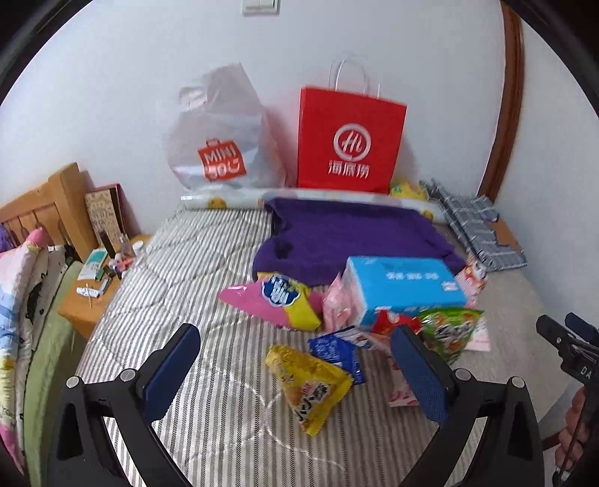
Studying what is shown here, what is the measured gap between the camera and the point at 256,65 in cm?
39.7

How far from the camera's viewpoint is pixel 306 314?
0.229 meters

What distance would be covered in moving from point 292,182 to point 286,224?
0.227 meters

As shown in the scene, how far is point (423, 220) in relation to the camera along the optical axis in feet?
1.496

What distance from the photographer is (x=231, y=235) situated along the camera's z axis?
40.8 cm

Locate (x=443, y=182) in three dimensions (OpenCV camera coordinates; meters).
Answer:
(0.486, -0.257, 0.615)

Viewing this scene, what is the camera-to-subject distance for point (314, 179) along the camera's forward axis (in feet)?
1.672

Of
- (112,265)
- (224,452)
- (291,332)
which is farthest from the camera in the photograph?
(112,265)

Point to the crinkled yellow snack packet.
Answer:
(309, 384)

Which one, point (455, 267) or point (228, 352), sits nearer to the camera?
point (228, 352)

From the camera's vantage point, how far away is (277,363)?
0.558ft

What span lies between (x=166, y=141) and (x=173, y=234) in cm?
20.6

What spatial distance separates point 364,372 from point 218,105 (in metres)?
0.467

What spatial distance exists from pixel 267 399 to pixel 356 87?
641mm

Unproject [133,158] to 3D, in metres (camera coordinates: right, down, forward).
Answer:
(-0.493, -0.310, 0.518)

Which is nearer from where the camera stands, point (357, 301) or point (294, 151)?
point (357, 301)

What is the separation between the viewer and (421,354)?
78 mm

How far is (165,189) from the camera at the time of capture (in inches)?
23.71
